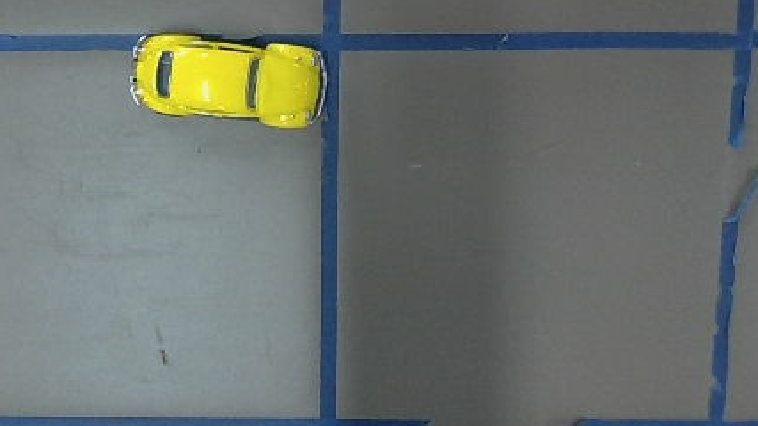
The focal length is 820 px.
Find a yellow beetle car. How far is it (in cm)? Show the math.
Position in the image: (187, 73)
Endpoints: (133, 70), (324, 89)
Span in pixels = √((324 - 133)² + (89 - 70)²) = 192 px
True span ≈ 11.1 cm
Distance from the camera = focal length · true span / span in pixels = 820 · 11.1 / 192 = 47.4 cm
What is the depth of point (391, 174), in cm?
49.9
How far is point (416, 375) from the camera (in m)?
0.514
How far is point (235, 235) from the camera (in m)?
0.507
